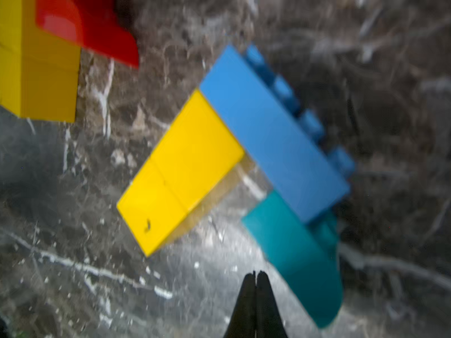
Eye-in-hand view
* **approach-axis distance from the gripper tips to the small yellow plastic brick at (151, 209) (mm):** 13
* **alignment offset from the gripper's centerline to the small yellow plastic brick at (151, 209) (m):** left by 0.051, then up by 0.031
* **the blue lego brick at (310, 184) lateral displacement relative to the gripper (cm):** right by 1.9
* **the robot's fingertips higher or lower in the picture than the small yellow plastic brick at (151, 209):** lower
